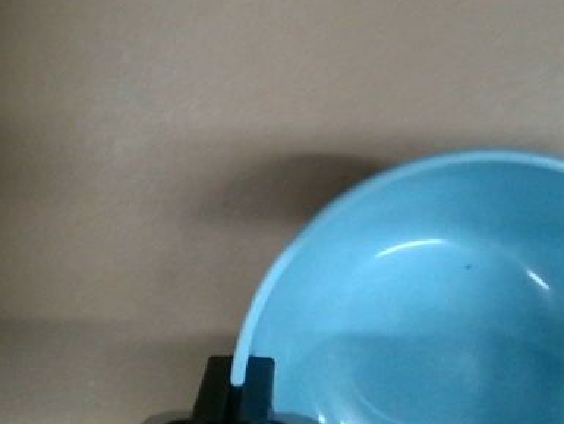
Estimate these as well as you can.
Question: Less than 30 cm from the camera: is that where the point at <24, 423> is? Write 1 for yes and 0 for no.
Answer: 1

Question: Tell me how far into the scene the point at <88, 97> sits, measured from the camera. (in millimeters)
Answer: 187

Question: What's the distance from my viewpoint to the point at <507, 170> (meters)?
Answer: 0.156

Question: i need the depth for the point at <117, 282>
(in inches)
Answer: 7.6

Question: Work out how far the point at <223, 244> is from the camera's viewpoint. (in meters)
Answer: 0.194

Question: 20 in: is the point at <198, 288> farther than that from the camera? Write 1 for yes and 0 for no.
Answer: 0

